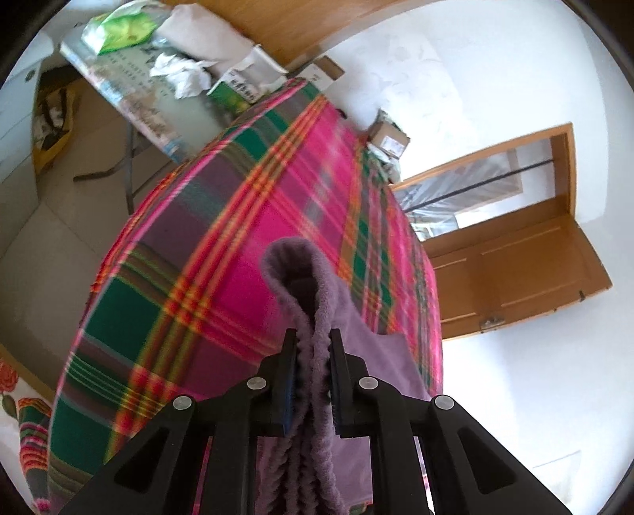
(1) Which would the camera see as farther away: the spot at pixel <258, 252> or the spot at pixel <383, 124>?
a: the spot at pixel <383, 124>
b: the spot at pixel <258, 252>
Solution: a
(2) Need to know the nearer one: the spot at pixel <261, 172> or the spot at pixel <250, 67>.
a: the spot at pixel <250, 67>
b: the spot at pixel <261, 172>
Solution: b
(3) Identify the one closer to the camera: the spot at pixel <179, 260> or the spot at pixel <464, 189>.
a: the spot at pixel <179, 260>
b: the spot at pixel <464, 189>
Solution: a
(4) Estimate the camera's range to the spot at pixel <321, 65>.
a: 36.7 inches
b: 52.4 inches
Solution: a
